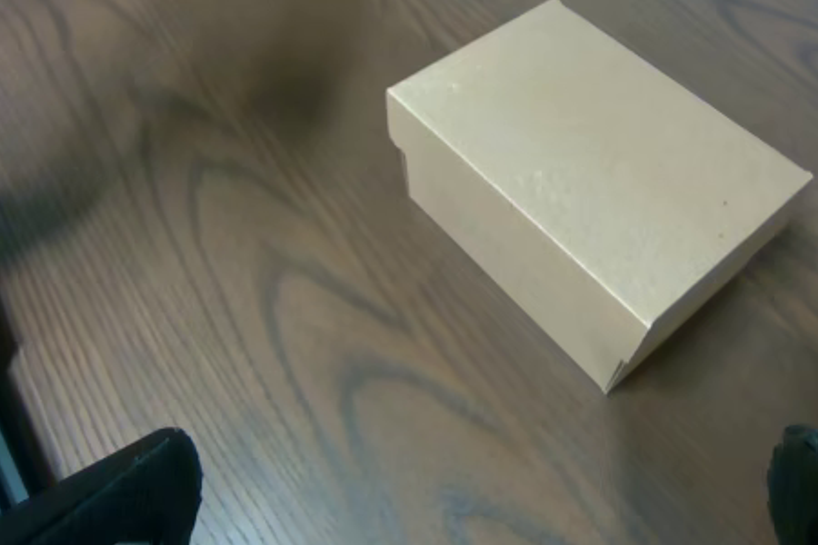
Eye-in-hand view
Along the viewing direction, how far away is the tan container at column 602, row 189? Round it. The depth is 30 centimetres.
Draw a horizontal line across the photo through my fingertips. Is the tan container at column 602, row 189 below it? No.
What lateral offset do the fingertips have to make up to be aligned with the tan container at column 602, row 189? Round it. 6 centimetres right to line up with the tan container at column 602, row 189.
